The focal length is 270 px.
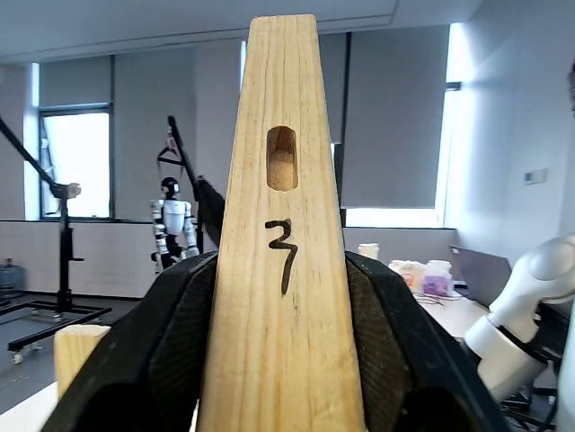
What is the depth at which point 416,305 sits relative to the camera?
6.2 cm

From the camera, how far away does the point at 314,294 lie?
2.95 inches

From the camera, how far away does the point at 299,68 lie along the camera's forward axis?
0.118m

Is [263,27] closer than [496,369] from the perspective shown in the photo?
Yes

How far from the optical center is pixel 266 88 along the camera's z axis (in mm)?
113

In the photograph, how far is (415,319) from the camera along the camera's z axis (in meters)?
0.059

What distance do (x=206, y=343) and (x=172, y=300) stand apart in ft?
0.059

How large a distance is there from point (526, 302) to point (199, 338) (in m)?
0.335

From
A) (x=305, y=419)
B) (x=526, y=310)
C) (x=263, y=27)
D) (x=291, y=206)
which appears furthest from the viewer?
(x=526, y=310)

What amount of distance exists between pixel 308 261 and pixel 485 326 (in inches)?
12.46

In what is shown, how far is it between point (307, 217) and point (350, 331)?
0.036 metres

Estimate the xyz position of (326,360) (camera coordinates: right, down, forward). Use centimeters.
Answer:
(1.0, 3.1, 6.8)

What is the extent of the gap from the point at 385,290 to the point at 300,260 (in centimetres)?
2.5

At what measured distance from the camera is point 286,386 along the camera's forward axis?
2.58 inches

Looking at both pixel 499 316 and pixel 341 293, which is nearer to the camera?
pixel 341 293

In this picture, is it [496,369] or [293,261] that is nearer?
[293,261]

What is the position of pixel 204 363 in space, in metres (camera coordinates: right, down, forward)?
(-0.021, 0.033, 0.070)

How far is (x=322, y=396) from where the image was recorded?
0.213 ft

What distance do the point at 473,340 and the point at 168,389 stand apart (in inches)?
13.66

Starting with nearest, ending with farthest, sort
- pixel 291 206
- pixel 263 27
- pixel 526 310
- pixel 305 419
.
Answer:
pixel 305 419, pixel 291 206, pixel 263 27, pixel 526 310

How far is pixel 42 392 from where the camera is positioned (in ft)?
1.605

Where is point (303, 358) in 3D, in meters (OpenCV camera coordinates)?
(0.004, 0.030, 0.068)

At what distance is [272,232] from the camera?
0.084 meters
